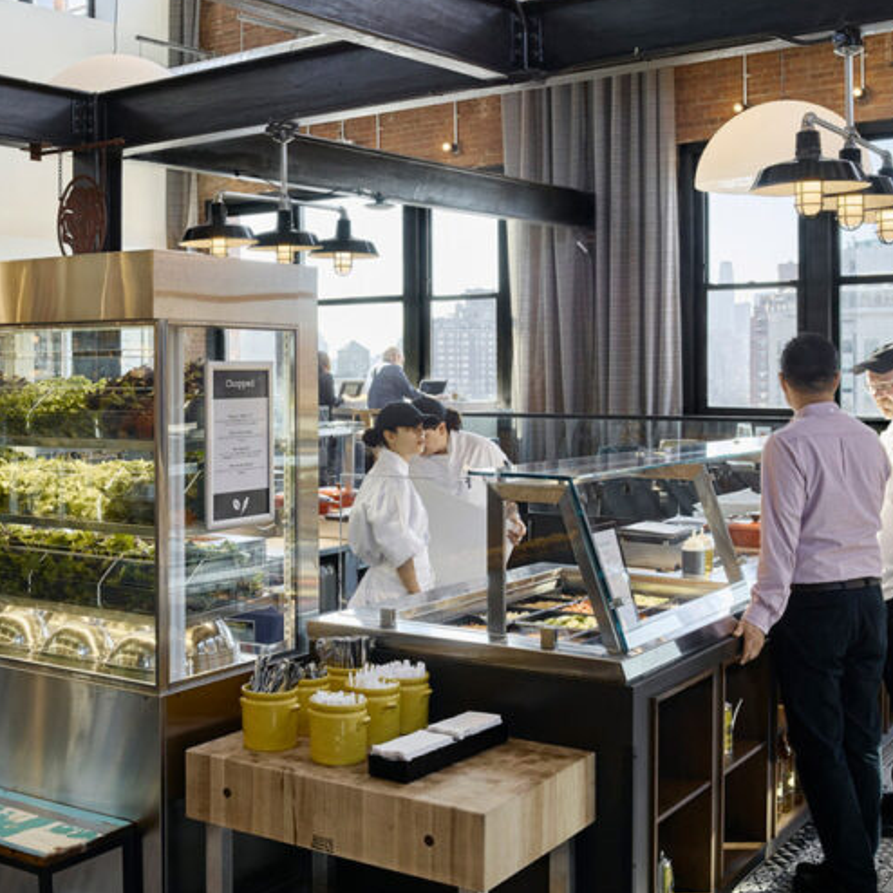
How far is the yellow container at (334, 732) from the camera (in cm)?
326.0
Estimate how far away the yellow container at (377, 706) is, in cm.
336.3
